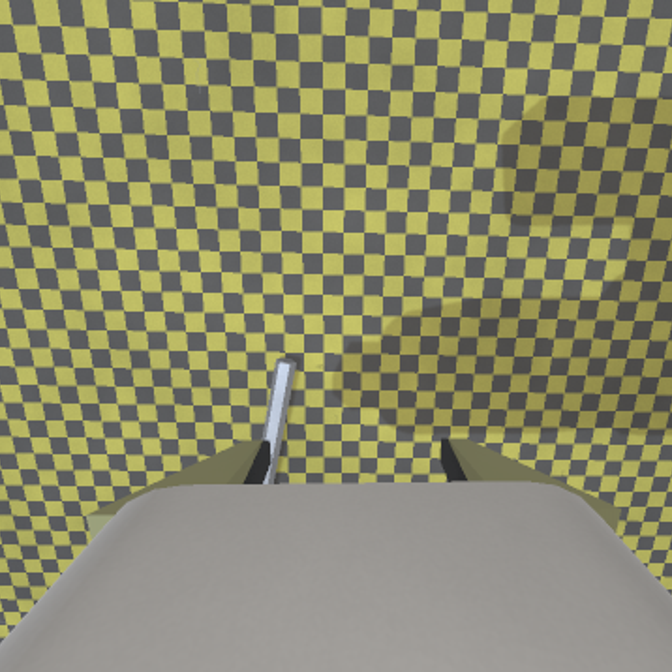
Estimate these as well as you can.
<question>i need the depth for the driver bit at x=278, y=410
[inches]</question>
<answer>6.9</answer>
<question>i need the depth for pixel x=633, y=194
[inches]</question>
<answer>6.4</answer>
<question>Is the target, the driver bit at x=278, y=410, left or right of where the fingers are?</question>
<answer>left</answer>
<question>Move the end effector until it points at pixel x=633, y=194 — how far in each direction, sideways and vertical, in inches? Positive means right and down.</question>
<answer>[+4.6, -3.4]</answer>
